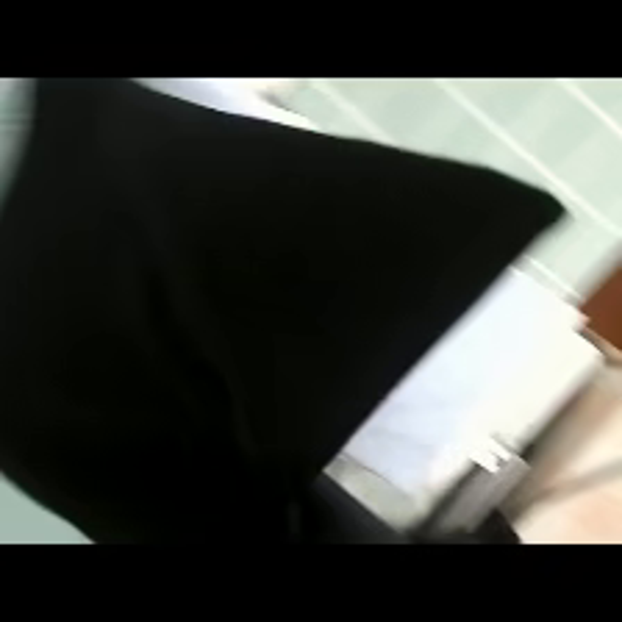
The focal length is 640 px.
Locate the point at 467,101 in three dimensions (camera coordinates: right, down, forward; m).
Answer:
(0.147, -0.181, 0.473)

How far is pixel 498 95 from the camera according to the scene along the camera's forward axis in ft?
1.553

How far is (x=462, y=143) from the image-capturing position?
0.477m

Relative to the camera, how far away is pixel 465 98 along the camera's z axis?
1.550 ft

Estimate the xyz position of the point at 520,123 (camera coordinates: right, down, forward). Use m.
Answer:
(0.187, -0.166, 0.477)

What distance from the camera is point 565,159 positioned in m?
0.482

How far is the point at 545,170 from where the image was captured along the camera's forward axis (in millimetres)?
482

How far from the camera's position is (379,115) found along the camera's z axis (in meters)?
0.470

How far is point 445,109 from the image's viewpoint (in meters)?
0.472

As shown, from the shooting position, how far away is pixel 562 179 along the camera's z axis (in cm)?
48.3

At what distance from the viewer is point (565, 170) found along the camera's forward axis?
0.483 meters

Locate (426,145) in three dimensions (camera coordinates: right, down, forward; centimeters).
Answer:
(11.6, -14.9, 47.5)
